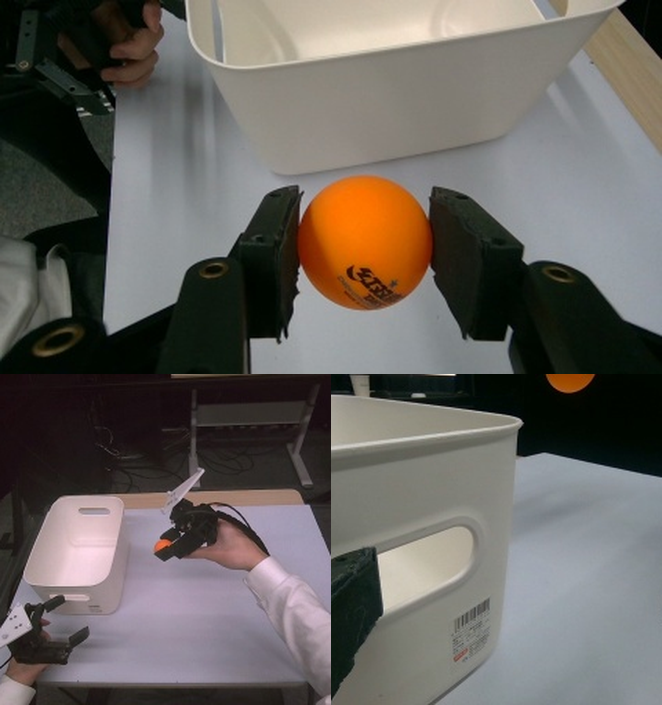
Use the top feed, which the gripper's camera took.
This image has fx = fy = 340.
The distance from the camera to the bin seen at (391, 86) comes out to 8 inches.
